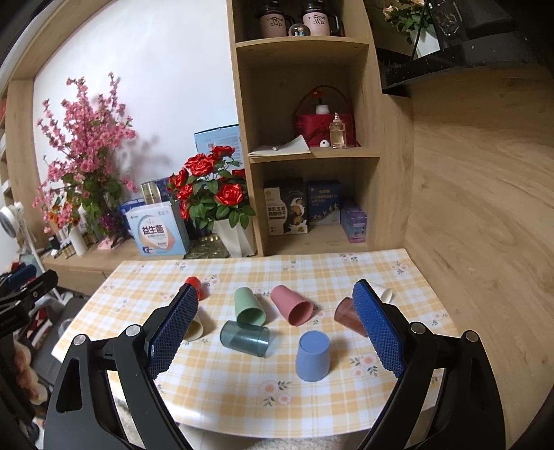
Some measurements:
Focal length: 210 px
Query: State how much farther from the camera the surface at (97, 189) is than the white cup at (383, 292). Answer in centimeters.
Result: Approx. 45.6 centimeters
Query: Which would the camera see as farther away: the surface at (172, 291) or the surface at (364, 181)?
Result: The surface at (364, 181)
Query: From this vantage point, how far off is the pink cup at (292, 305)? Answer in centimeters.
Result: Approx. 45.8 centimeters
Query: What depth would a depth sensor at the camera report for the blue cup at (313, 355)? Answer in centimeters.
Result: Approx. 30.4 centimeters
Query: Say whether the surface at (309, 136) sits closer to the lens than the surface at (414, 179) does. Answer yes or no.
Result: No
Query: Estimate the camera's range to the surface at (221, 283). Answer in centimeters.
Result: Approx. 65.5 centimeters
